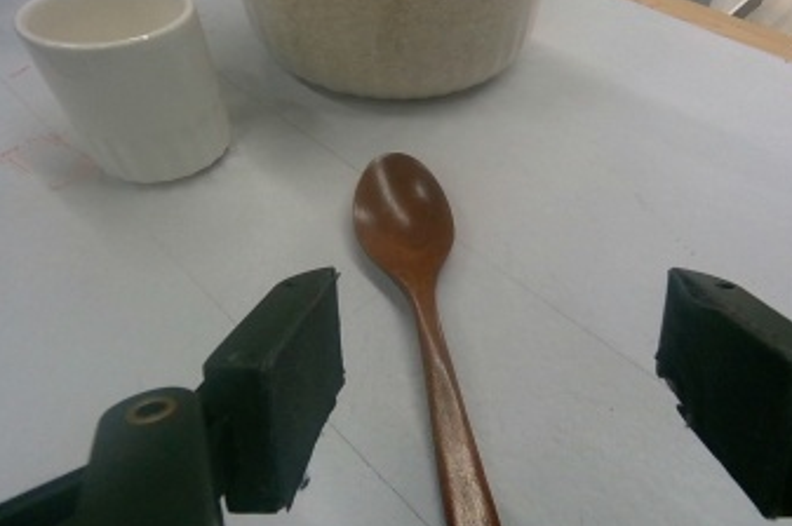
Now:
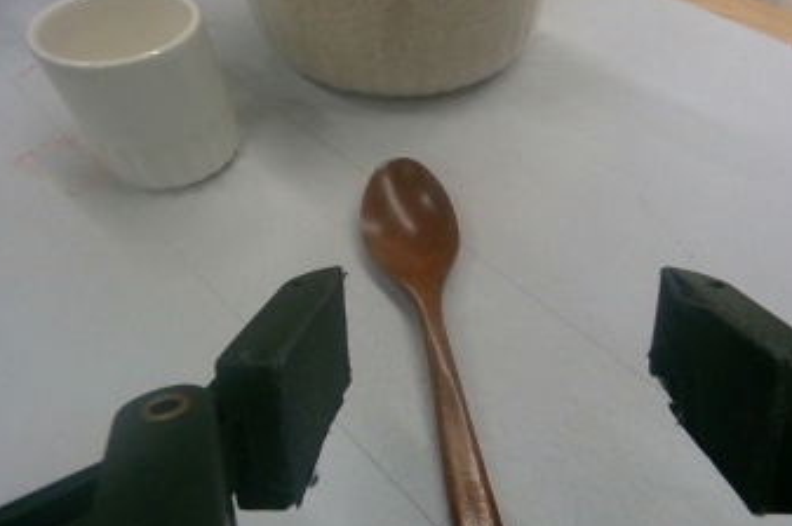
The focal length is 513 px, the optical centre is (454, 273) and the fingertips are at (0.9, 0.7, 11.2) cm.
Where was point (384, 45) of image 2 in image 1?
[379, 43]
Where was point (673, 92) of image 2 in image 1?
[669, 100]
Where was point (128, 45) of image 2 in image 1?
[118, 30]
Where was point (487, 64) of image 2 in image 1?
[483, 67]
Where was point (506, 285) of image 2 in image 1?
[503, 279]
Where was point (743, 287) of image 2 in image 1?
[751, 288]
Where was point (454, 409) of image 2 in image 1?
[448, 403]
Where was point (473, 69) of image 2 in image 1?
[469, 71]
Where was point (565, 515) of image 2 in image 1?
[568, 514]
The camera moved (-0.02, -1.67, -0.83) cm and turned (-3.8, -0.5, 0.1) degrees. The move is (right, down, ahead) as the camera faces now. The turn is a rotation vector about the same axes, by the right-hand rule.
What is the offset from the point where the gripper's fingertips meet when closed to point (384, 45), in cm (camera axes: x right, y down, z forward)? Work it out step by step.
Same point in image 1: (379, 43)
Lens distortion: small
Corrected for the turn = (379, 43) rotated by (3.8, 0.5, -0.1) degrees = (381, 1)
Disparity in y = 1 − 45 = -44 px
Pixels from centre = 1 − 273 = -272 px
Depth = (focal length × move down − pixels from centre × move ahead) / disparity = (513 × (-1.67) − (-272) × (-0.83)) / (-44) = (-856.71 − 225.76) / (-44) = -1082.47 / (-44) = 24.6 cm
Right of the camera = (x − centre x) × depth / focal length = (384 − 454) × 24.6 / 513 = -3.4 cm
Down from the camera = (y − centre y) × depth / focal length = (45 − 273) × 24.6 / 513 = -10.9 cm
Offset = (right, down, depth) − fingertips = (-3.4, -10.9, 24.6) − (0.9, 0.7, 11.2) = (-4.3, -11.6, 13.4) cm
Between the fingers? no
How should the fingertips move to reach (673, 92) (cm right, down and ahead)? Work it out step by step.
Same point in image 1: (669, 100)
Lens distortion: small
Corrected for the turn = (669, 100) rotated by (3.8, 0.5, -0.1) degrees = (679, 60)
Disparity in y = 60 − 92 = -32 px
Pixels from centre = 60 − 273 = -213 px
Depth = (focal length × move down − pixels from centre × move ahead) / disparity = (513 × (-1.67) − (-213) × (-0.83)) / (-32) = (-856.71 − 176.79) / (-32) = -1033.5 / (-32) = 32.3 cm
Right of the camera = (x − centre x) × depth / focal length = (673 − 454) × 32.3 / 513 = 13.8 cm
Down from the camera = (y − centre y) × depth / focal length = (92 − 273) × 32.3 / 513 = -11.4 cm
Offset = (right, down, depth) − fingertips = (13.8, -11.4, 32.3) − (0.9, 0.7, 11.2) = (12.9, -12.1, 21.1) cm
Between the fingers? no
